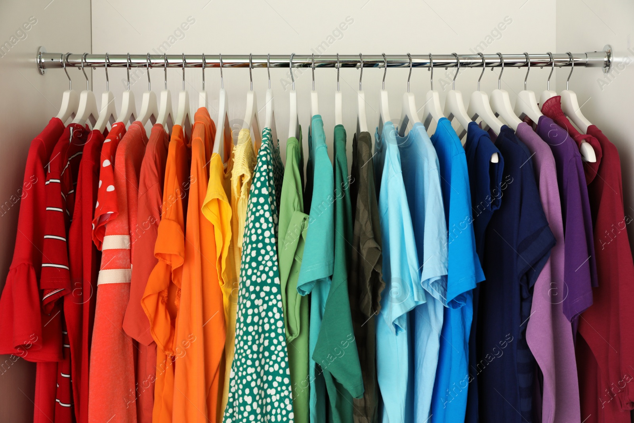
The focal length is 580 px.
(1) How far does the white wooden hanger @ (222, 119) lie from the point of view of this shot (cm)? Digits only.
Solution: 96.0
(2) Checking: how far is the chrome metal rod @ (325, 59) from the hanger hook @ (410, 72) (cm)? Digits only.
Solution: 15.2
